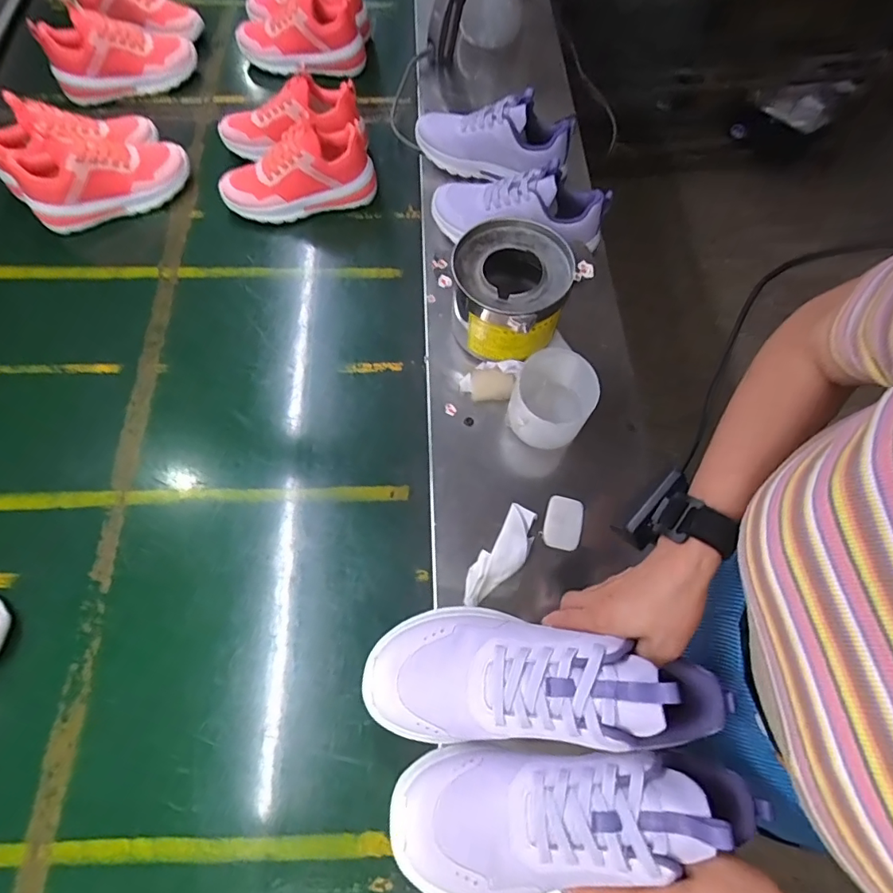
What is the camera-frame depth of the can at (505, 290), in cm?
62.2
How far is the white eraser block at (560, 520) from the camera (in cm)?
56.7
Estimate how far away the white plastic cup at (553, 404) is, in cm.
57.7
